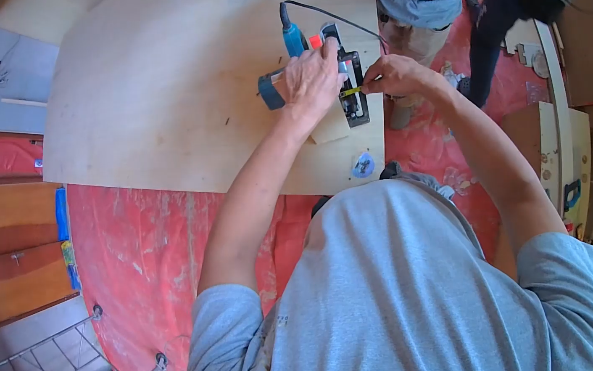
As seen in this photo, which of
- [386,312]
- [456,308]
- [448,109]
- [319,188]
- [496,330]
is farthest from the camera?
[319,188]

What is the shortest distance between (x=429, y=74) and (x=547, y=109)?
1.14m

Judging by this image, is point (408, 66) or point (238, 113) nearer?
point (408, 66)

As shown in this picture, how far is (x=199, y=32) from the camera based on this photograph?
83.1 cm

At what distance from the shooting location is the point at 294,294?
0.944 feet

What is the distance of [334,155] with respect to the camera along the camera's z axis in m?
0.71

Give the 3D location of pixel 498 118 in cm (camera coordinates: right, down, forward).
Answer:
(134.1, -44.5, 130.6)

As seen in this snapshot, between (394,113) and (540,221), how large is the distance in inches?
49.94

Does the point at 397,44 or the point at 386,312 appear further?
the point at 397,44

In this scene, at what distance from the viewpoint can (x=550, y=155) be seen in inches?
32.38

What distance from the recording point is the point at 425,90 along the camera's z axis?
14.72 inches

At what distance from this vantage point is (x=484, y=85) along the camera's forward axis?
3.470ft

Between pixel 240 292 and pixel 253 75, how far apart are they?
0.68m

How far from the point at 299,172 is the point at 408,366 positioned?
60.0 cm

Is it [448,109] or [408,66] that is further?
[408,66]

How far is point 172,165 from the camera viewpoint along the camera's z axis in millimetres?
875

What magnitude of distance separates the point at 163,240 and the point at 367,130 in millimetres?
1865

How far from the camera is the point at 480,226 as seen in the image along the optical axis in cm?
129.1

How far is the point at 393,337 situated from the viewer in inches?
7.78

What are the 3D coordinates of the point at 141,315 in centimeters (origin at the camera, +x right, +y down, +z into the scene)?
(-165.9, 134.4, 210.4)

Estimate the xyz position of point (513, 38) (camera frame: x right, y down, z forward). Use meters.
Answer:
(1.480, -1.028, 1.107)

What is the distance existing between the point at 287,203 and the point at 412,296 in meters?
1.42

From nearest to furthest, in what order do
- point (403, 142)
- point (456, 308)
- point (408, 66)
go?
point (456, 308)
point (408, 66)
point (403, 142)
